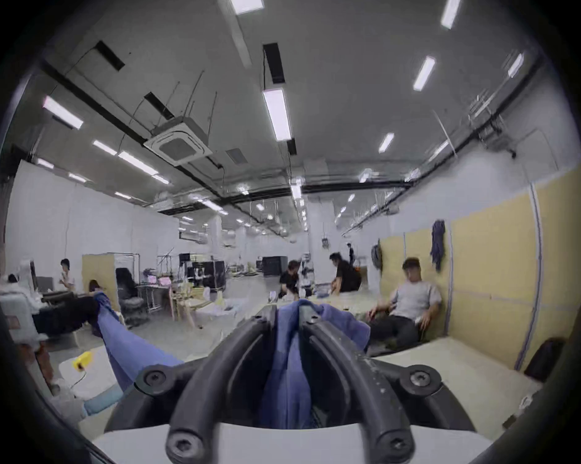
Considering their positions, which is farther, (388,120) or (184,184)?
(184,184)

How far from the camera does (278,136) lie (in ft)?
9.543

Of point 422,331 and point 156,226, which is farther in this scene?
point 156,226

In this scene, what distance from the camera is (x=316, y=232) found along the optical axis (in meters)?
6.750

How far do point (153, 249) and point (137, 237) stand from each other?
2.780 ft

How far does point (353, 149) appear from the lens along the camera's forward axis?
6.171 metres

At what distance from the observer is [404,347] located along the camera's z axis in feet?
3.254

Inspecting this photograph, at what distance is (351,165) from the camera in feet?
23.197

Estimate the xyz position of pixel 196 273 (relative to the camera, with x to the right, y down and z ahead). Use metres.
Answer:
(-3.446, 1.499, 5.687)

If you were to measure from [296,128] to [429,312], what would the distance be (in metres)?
5.832

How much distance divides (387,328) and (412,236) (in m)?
1.317

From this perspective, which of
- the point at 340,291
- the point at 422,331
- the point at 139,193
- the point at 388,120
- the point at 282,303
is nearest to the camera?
the point at 422,331

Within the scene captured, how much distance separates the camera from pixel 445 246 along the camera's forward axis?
129.6 cm

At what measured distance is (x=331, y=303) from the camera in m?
2.325

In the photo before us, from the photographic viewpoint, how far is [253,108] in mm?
3979

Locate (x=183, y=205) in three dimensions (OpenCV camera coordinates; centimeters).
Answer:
(-479.1, -117.7, 682.3)

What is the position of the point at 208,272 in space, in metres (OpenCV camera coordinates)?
(-3.165, 1.555, 6.139)

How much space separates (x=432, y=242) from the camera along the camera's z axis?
4.763 ft

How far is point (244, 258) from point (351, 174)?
5890mm

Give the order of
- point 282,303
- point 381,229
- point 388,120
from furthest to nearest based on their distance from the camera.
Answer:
point 388,120, point 381,229, point 282,303

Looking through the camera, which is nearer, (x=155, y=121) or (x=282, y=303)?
(x=282, y=303)

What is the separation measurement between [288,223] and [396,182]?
5.031 m

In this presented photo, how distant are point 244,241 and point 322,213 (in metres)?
3.815
